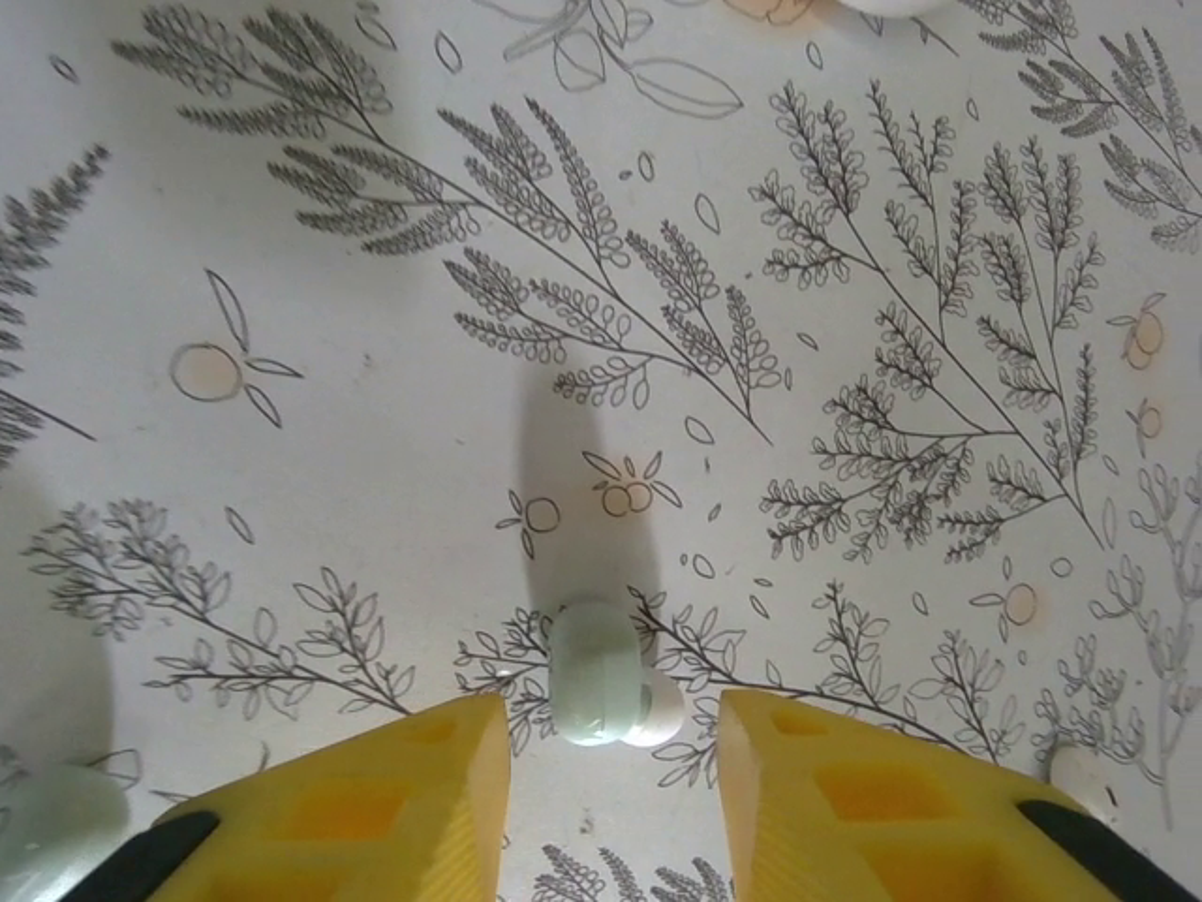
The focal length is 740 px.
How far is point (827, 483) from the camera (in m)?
0.137
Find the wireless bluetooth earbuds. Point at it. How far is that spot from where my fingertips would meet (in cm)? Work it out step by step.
Where the fingertips would meet: at (615, 730), depth ≈ 9.3 cm
Wireless bluetooth earbuds: at (598, 699), depth ≈ 11.6 cm
Forward = object depth - fingertip depth = 11.6 - 9.3 = 2.3 cm
Right of the fingertips ≈ -0.3 cm
Down from the fingertips ≈ 0.4 cm
Straight-line distance = √(forward² + right² + down²) = √(2.3² + (-0.3)² + 0.4²) = 2.4 cm
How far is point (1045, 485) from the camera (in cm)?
15.7
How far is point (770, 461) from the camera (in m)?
0.132
